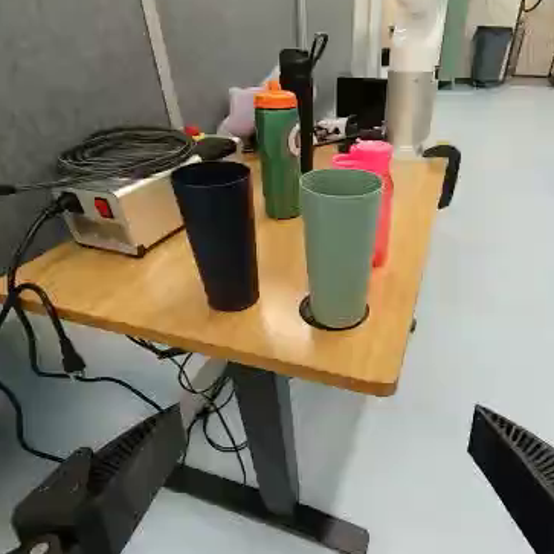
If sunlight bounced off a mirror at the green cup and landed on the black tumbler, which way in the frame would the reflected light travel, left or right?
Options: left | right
left
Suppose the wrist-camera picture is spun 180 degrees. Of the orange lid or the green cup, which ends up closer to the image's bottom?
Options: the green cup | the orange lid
the orange lid
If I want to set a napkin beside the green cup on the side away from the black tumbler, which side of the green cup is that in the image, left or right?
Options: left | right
right
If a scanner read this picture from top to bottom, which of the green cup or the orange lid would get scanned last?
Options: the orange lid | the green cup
the green cup
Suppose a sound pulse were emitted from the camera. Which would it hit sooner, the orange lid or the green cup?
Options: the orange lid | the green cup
the green cup
